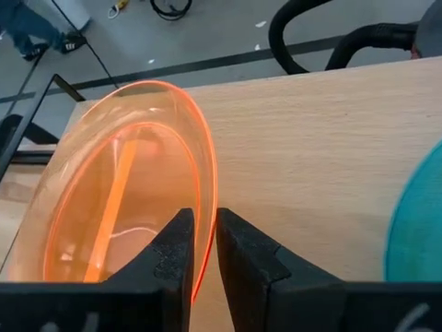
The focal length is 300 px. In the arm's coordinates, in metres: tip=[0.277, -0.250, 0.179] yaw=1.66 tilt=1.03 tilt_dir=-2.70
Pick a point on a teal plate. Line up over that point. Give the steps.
Teal plate: at (439, 217)
Where the gripper would land: (240, 246)
Offset right in the image ≈ 0.073 m
Offset up in the image ≈ -0.002 m
Image right, in the arm's axes = (cos(yaw), sin(yaw)) = (cos(1.66), sin(1.66)) = (-0.089, 0.996)
Image up, in the arm's axes = (-sin(yaw), cos(yaw)) = (-0.996, -0.089)
Move = offset right · image right + offset up · image up = 0.073 · (-0.089, 0.996) + (-0.002) · (-0.996, -0.089) = (-0.005, 0.073) m
Target = tip + move = (0.277, -0.250) + (-0.005, 0.073) = (0.272, -0.177) m
Length of the move = √((-0.005)² + 0.073²) = 0.073 m
Lined up before the move (within 0.02 m)? 0.073 ≥ 0.02, so no
